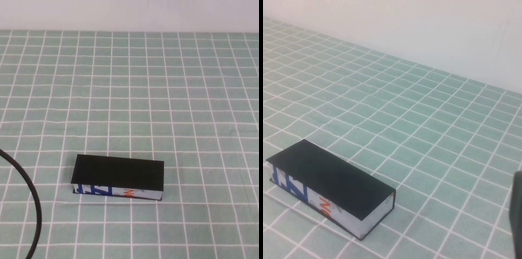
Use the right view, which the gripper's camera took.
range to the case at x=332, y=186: 42.7 cm.
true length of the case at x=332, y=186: 17.2 cm.
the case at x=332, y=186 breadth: 7.4 cm.
